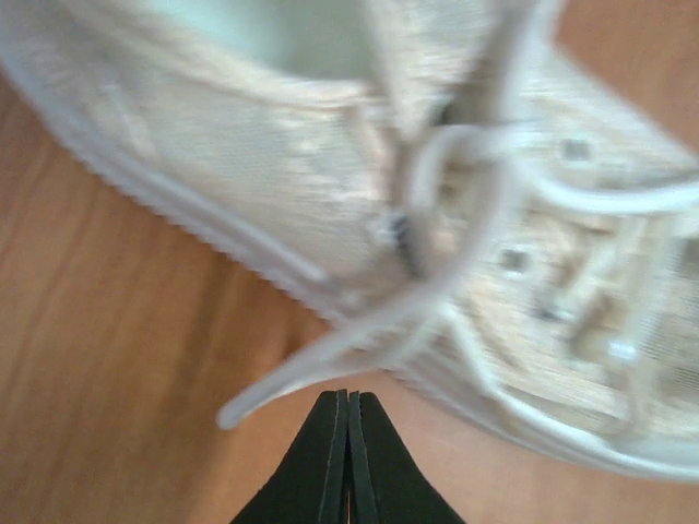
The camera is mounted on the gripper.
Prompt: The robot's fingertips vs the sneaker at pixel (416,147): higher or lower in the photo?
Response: Lower.

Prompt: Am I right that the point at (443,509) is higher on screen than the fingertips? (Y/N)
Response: N.

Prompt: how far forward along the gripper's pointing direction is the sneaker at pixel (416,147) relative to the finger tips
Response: Approximately 1.5 cm.

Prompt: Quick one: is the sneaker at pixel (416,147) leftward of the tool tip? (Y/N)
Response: N.

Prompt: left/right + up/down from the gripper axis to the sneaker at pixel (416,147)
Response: Right: 1.3 cm, up: 5.6 cm.

